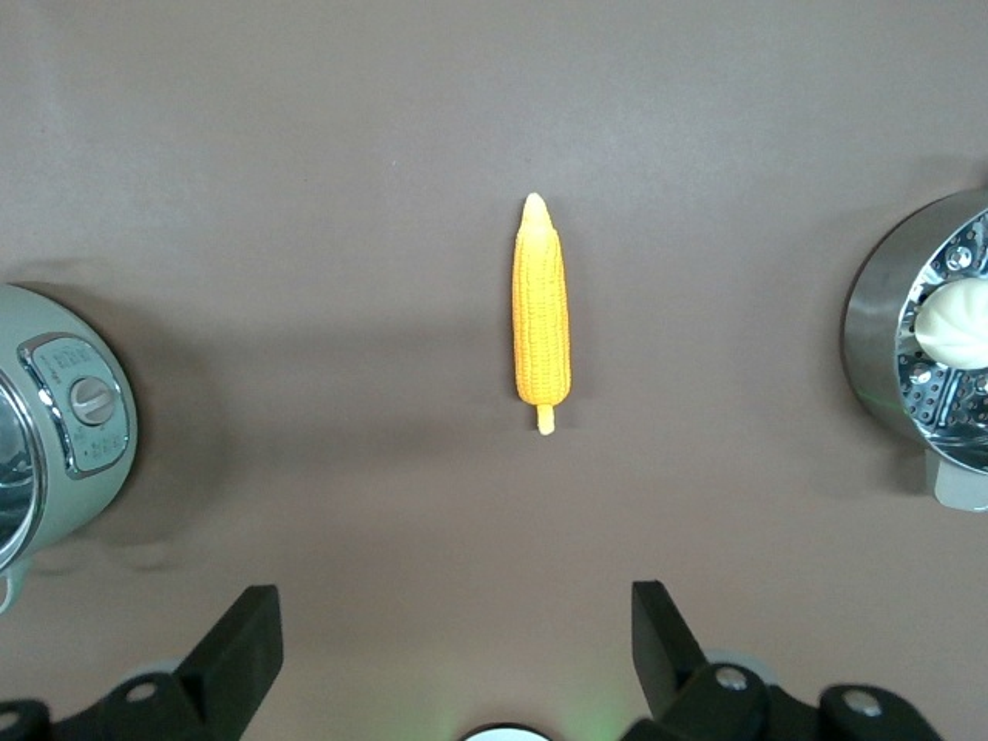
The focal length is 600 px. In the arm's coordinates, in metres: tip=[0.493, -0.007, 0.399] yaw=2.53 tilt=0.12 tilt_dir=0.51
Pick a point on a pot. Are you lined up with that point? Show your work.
Pot: pixel (54, 419)
Spot straight below the gripper: (503, 342)
Error right in the picture ≈ -0.346 m
Error up in the picture ≈ -0.039 m
Picture right, in the arm's axes = (cos(yaw), sin(yaw)) = (cos(2.53), sin(2.53)) = (-0.819, 0.574)
Picture up, in the arm's axes = (-sin(yaw), cos(yaw)) = (-0.574, -0.819)
Move = error right × picture right + error up × picture up = -0.346 × (-0.819, 0.574) + (-0.039) × (-0.574, -0.819) = (0.306, -0.167) m
New position = tip + move = (0.493, -0.007) + (0.306, -0.167) = (0.799, -0.174) m
Distance to move = √(0.306² + (-0.167)²) = 0.349 m
Lined up (within 0.02 m)? 0.349 ≥ 0.02, so no
